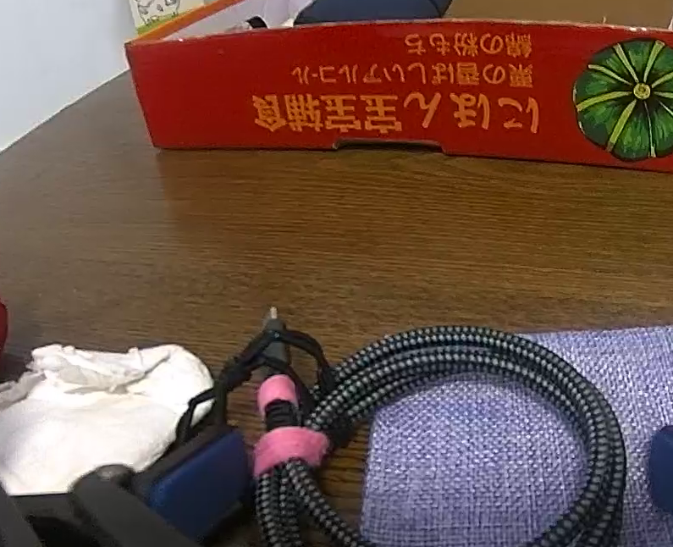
<question>Which one is deeper in the image, the crumpled white tissue at 83,401 or the red cardboard box at 432,106?</question>
<answer>The red cardboard box</answer>
<question>Determine whether the purple cloth mat at 660,377 is positioned at a distance of less than 8 cm from the camera.</question>
<answer>No</answer>
<question>Give me the direct distance from the crumpled white tissue at 83,401 to the purple cloth mat at 660,377.</question>
<answer>Approx. 18.0 cm</answer>
